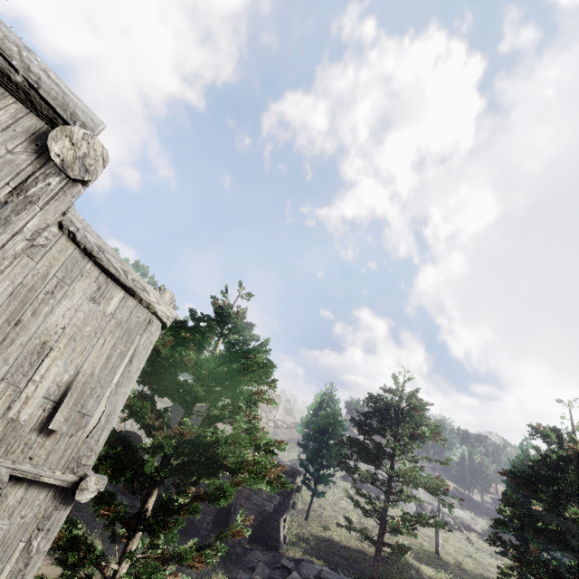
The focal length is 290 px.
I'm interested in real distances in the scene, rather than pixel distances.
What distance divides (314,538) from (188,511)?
18125mm

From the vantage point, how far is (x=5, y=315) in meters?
3.62

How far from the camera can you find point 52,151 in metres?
2.23

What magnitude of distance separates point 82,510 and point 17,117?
21.1 metres

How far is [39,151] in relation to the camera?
7.32 ft

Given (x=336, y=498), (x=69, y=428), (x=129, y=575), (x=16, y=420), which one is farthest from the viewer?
(x=336, y=498)

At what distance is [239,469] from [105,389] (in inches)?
142

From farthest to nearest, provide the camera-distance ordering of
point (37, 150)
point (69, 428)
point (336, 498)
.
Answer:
point (336, 498) > point (69, 428) > point (37, 150)

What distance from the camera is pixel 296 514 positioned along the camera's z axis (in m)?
23.3

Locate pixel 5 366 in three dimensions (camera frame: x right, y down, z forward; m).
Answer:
(-3.47, 0.95, 3.54)

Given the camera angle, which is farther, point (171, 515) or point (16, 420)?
point (171, 515)

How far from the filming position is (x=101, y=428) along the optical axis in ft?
13.8

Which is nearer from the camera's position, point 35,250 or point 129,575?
point 35,250

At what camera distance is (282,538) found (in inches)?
664

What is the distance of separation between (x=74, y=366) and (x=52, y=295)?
1041 millimetres

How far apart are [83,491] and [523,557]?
13099 millimetres

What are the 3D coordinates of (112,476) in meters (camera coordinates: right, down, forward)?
(-3.35, 3.54, 5.49)

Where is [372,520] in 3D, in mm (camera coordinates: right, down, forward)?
(8006, 22356, 28000)

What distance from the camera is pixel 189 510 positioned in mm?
5746

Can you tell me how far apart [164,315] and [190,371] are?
7.06 feet

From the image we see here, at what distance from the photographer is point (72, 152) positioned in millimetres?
2324

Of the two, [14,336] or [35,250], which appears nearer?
[14,336]

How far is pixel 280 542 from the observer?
1662 cm
